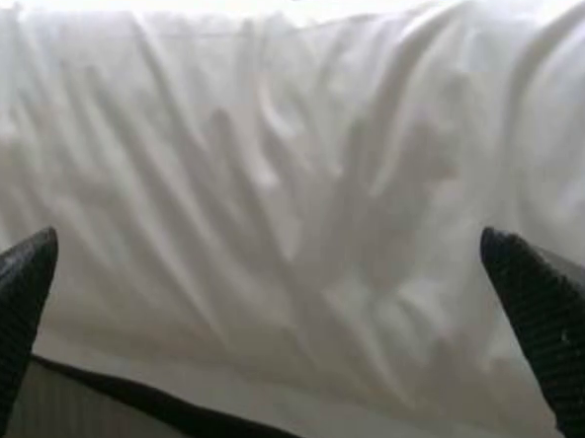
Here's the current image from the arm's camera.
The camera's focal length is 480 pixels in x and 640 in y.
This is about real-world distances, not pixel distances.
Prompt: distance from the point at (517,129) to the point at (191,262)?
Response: Just about 25.8 centimetres.

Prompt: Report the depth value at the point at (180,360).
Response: Around 45.0 centimetres.

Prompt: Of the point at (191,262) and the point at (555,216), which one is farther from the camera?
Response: The point at (191,262), I'd say.

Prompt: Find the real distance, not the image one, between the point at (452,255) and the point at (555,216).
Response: Estimated: 6.4 centimetres.

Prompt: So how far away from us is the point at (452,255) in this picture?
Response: About 35.7 centimetres from the camera.

